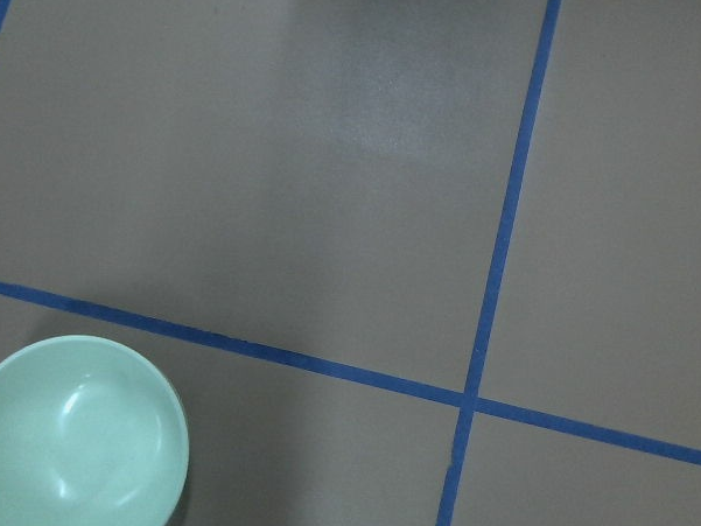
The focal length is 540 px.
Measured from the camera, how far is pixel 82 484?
0.35 meters

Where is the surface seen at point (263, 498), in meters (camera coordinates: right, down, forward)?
(-0.059, 0.158, 0.364)

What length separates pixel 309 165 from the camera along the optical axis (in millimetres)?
387

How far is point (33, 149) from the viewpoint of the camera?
380 millimetres

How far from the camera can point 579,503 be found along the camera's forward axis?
0.37 metres

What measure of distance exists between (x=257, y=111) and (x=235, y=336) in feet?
0.53

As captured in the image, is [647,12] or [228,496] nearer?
[228,496]

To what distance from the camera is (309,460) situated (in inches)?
14.44

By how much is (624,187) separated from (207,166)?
305mm

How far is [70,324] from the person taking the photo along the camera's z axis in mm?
369

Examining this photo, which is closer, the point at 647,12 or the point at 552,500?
the point at 552,500

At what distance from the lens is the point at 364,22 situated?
1.314 ft

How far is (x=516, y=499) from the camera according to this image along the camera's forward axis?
372mm

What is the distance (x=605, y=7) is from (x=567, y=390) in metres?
0.29

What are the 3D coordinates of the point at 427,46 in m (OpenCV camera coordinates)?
(0.057, -0.162, 0.400)

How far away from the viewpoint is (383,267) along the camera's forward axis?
38.2 centimetres

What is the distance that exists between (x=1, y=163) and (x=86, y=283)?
0.11 meters

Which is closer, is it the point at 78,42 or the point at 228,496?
the point at 228,496

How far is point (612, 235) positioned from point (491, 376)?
137 mm

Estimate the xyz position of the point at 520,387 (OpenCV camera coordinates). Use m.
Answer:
(0.119, 0.087, 0.380)

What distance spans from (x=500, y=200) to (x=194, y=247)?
0.22 metres
